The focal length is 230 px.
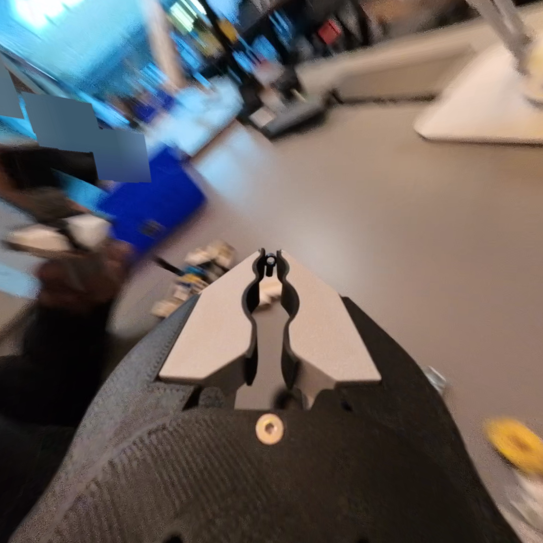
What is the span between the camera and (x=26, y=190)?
0.804ft

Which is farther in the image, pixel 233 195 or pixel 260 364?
pixel 233 195

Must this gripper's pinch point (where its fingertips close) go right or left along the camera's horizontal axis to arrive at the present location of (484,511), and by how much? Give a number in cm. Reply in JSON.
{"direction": "right", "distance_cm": 3.9}

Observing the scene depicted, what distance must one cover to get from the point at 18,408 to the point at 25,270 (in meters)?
4.549

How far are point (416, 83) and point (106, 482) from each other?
19.61 inches

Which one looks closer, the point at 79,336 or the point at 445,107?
the point at 445,107

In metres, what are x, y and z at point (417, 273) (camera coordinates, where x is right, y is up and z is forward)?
(0.123, -0.002, 0.191)

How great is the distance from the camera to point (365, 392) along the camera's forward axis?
0.061 meters

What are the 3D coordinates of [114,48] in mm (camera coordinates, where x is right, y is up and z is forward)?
(-3057, 4345, 4433)

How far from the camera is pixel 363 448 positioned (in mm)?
47

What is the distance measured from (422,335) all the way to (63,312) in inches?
16.49

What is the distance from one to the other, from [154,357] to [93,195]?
9.417ft

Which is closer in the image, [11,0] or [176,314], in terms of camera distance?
[176,314]

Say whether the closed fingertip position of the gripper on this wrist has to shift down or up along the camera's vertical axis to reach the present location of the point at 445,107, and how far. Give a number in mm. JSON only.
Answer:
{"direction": "up", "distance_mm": 182}

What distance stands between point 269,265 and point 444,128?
0.899ft

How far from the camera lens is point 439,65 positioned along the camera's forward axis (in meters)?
0.331

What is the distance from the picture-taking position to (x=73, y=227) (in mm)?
187

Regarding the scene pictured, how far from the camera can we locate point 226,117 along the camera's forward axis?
68.5 centimetres

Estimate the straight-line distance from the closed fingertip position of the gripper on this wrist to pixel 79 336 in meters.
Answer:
0.370

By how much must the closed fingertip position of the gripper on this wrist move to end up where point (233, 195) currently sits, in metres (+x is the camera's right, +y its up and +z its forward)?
(-0.074, 0.133, 0.288)

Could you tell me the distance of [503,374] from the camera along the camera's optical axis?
136mm

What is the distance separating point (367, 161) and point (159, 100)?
1.855m

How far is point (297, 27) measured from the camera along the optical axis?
7.248 ft

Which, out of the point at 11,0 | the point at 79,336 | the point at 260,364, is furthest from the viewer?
the point at 11,0

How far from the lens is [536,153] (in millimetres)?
195

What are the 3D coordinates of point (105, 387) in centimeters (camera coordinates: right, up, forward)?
(-4.5, -3.1, 6.1)

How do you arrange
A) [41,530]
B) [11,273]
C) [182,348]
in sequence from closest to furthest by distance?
[41,530] < [182,348] < [11,273]
